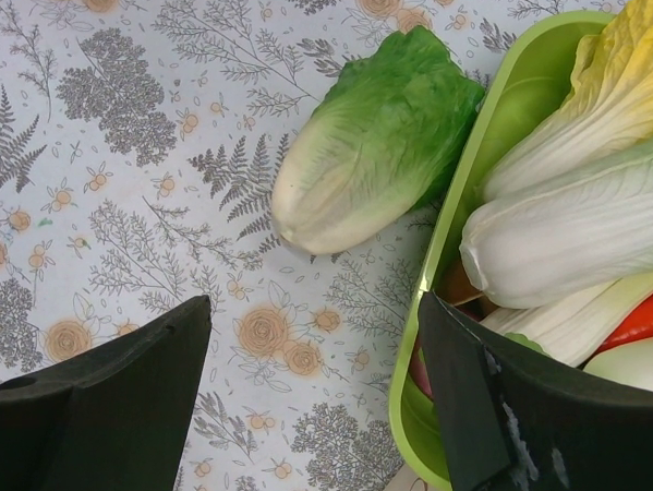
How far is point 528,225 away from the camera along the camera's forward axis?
9.27 inches

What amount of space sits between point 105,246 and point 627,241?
381 millimetres

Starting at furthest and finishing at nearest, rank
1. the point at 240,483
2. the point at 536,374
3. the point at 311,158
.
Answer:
the point at 240,483 > the point at 311,158 > the point at 536,374

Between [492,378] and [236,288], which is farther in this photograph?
[236,288]

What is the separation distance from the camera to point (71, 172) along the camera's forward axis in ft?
1.23

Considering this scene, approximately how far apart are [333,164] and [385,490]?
275 millimetres

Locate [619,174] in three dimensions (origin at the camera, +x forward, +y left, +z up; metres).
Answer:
(0.237, -0.161, 0.039)

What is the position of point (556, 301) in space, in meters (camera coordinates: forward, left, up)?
(0.274, -0.147, -0.036)

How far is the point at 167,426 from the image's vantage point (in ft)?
0.35

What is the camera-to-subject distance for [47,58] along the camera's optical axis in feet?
1.24

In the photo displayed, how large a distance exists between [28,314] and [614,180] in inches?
17.71

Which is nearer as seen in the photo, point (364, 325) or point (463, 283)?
point (463, 283)

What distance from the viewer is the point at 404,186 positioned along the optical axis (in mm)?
299

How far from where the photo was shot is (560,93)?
1.225ft

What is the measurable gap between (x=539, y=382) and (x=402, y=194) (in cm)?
23.2

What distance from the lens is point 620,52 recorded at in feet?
0.94

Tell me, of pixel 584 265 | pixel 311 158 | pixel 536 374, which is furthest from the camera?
pixel 311 158

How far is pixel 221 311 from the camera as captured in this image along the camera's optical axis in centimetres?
37.0

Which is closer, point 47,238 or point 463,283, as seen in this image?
point 463,283

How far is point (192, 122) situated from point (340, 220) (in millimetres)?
176

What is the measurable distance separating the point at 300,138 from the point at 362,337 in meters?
0.18

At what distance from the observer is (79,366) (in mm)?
84

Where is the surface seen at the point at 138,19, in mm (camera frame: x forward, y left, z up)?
(380, 168, 203)
